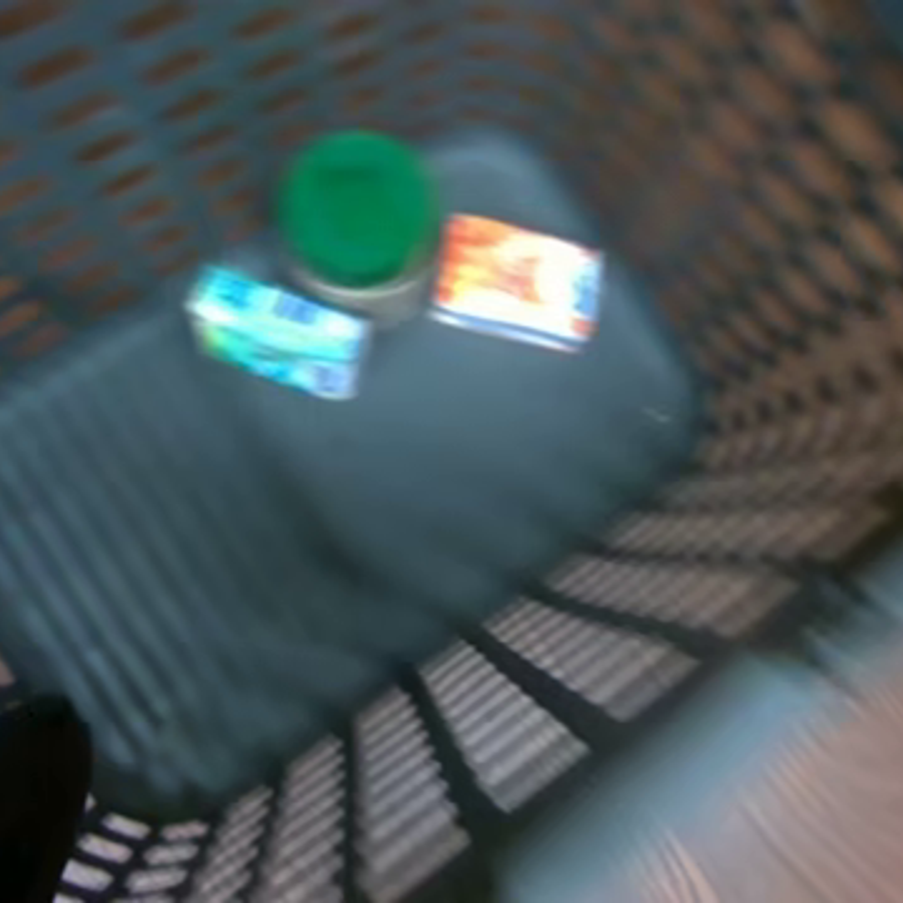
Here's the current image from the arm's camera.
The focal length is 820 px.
The round green lid is roughly 7 centimeters across.
Measured from the camera, the round green lid is 35 centimeters away.
